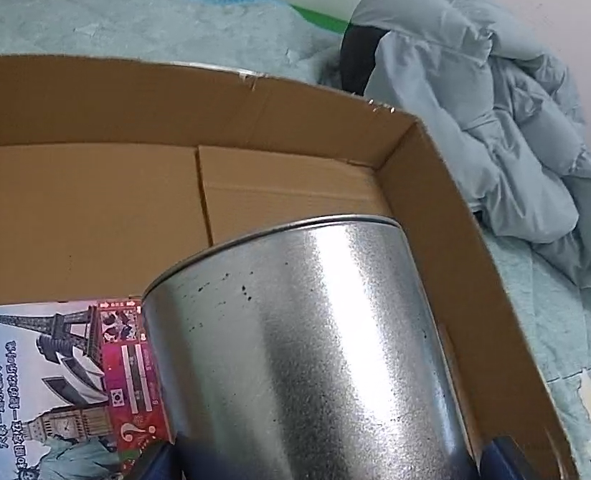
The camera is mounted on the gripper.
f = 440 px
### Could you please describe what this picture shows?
The picture shows a shiny metal cylinder and a colourful printed item with landmark images in an open cardboard box, with a puffy, pale grey-blue padded item lying nearby.

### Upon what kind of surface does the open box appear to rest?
It appears to rest on a pale blue-green surface that looks worn.

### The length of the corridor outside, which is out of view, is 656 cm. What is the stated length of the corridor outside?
656 cm.

### am i right that the shallow cardboard box at pixel x=58, y=198 is further from camera than the light blue jacket at pixel x=510, y=127
Return a boolean.
False

### depth of the spot at x=190, y=54
Measure in millimeters. Just the number.
467

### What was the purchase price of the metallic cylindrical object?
The photo cannot show that.

### Between the tall silver metal can at pixel x=345, y=435 and the spot at x=69, y=47, what's closest to the camera?
tall silver metal can at pixel x=345, y=435

